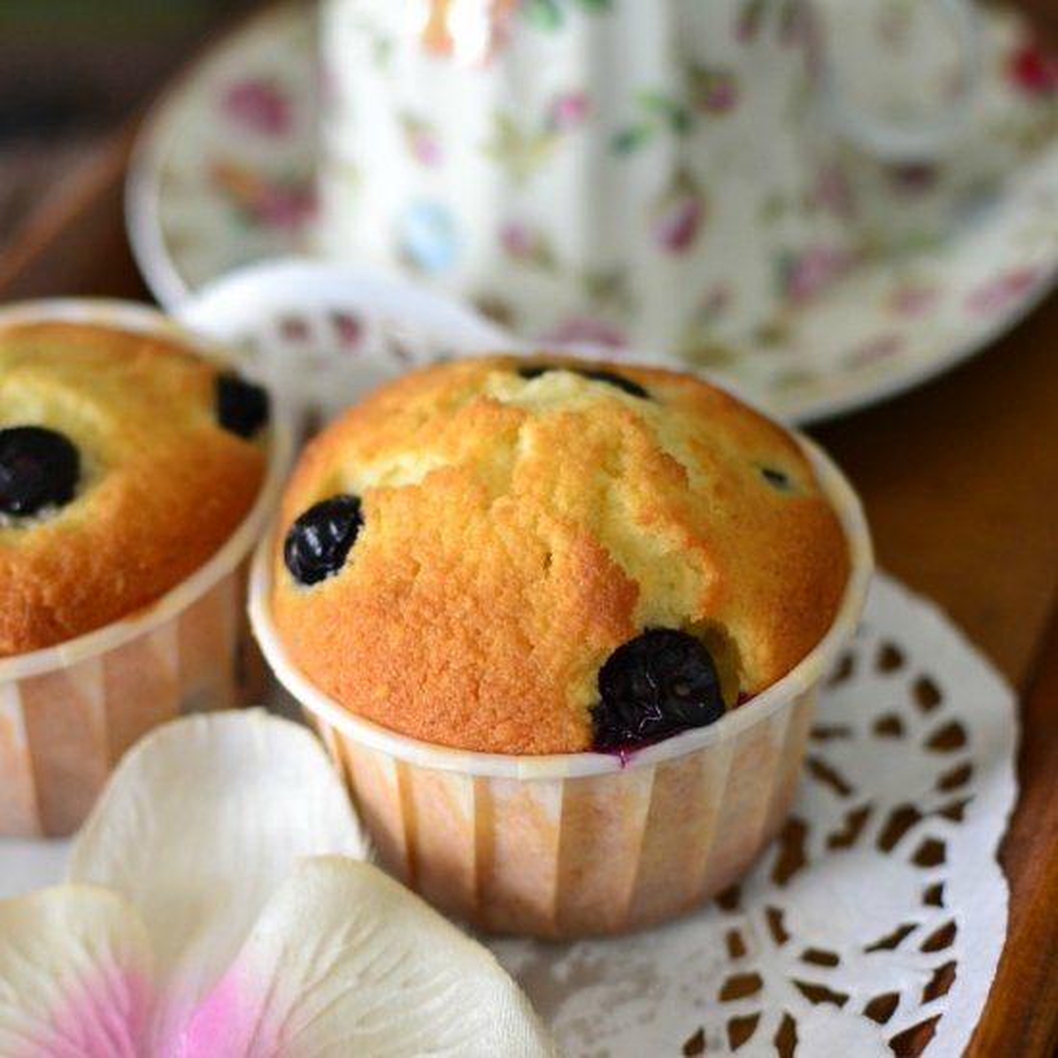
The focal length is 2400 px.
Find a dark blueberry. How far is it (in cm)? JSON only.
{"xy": [654, 689], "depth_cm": 25.9}
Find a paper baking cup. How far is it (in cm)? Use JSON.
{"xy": [579, 803], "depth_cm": 26.6}
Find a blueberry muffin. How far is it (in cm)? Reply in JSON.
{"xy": [554, 556], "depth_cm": 26.6}
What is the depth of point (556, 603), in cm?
26.4
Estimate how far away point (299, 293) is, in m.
0.324
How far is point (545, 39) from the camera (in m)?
0.330
